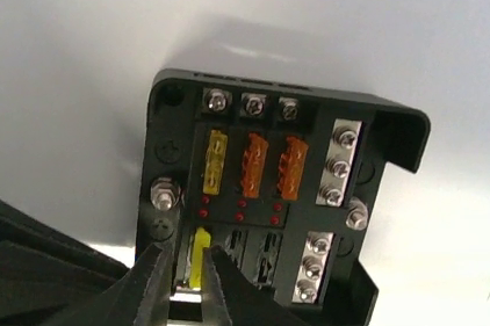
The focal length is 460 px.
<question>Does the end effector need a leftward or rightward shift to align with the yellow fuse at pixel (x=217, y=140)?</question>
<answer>For the yellow fuse at pixel (x=217, y=140), it's right.</answer>
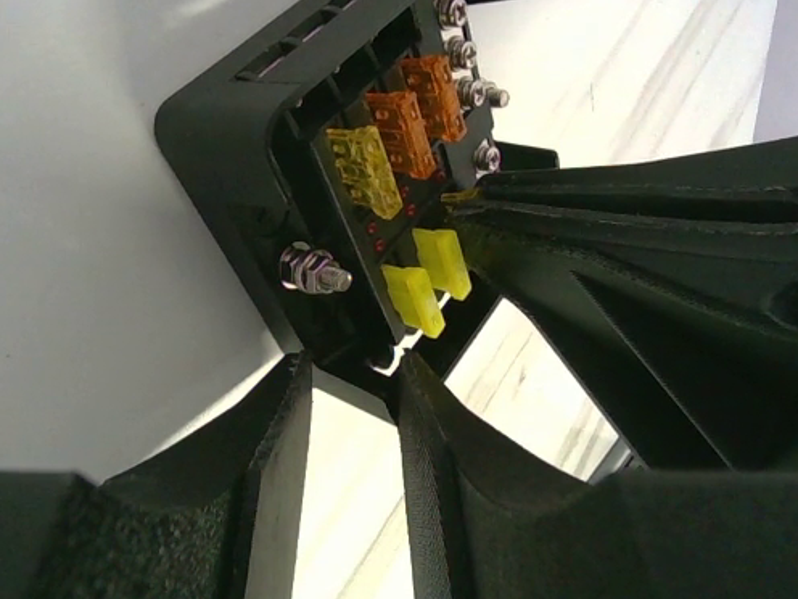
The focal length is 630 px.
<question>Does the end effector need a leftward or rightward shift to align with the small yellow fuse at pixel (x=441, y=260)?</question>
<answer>For the small yellow fuse at pixel (x=441, y=260), it's right.</answer>
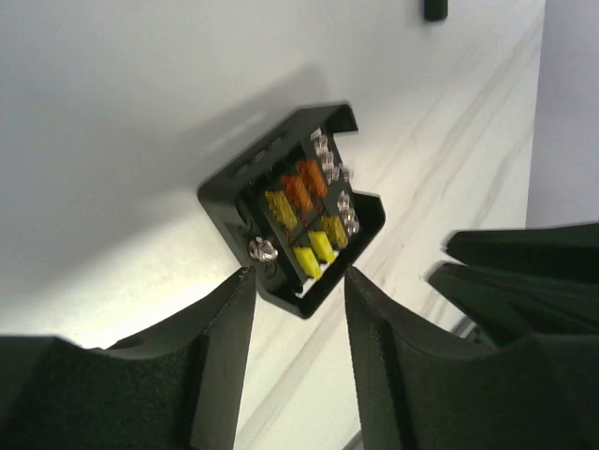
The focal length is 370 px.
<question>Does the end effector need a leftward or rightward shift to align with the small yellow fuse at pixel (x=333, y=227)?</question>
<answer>For the small yellow fuse at pixel (x=333, y=227), it's right.</answer>
